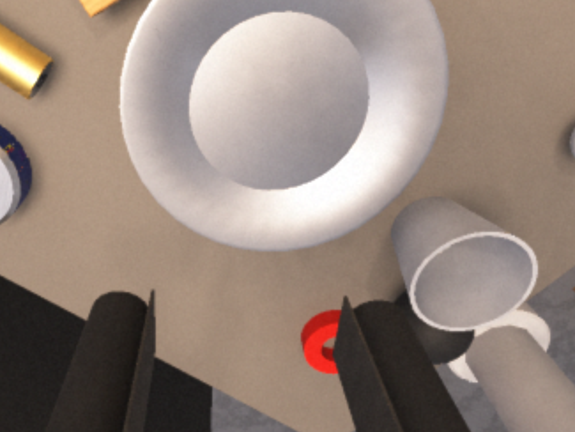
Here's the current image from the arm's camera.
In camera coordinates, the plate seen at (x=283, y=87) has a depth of 13.7 in.
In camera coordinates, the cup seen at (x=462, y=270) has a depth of 16.3 in.
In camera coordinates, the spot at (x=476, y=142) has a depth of 15.6 in.
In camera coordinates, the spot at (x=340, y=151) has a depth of 14.9 in.
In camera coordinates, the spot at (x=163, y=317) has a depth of 17.1 in.
